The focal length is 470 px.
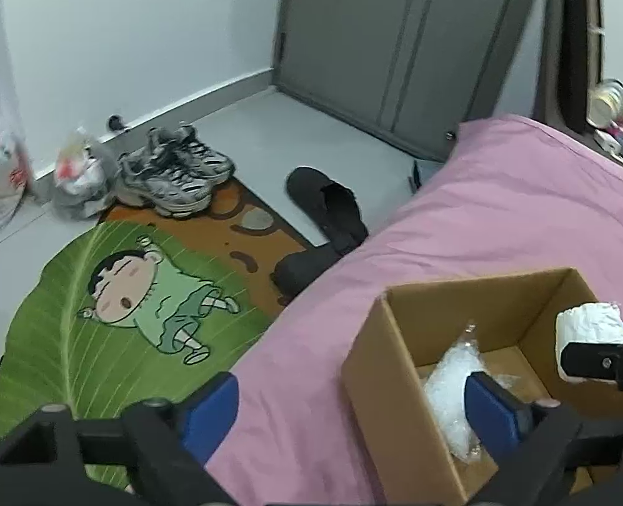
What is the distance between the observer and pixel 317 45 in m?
1.460

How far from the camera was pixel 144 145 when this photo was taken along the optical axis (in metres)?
1.145

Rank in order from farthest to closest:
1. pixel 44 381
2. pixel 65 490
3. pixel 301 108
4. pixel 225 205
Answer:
pixel 301 108, pixel 225 205, pixel 44 381, pixel 65 490

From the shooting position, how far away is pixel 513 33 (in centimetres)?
104.7

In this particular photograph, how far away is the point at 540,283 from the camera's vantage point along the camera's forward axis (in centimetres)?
30.2

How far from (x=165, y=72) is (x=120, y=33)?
219 millimetres

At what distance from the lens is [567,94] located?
0.749 m

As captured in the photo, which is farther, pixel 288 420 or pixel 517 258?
pixel 517 258

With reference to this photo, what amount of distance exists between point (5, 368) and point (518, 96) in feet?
4.564

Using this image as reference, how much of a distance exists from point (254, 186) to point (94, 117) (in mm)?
485

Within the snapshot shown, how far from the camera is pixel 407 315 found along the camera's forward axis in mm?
284

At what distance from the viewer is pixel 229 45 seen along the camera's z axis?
4.529ft

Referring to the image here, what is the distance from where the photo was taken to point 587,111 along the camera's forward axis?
2.448 ft

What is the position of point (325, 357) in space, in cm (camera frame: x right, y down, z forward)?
(1.0, 7.5, 33.1)

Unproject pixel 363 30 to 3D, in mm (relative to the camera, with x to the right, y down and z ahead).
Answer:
(151, -693, 1328)

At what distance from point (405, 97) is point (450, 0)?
1.155 feet

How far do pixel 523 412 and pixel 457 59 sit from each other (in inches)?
50.90

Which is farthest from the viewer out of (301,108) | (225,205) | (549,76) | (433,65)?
(301,108)

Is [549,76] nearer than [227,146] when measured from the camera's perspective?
Yes

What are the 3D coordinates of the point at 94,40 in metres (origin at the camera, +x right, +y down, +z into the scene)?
(-0.547, -0.524, 0.979)

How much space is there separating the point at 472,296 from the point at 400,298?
0.178ft

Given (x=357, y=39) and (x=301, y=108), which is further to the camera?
(x=301, y=108)

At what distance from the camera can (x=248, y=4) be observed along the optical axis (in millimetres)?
1333
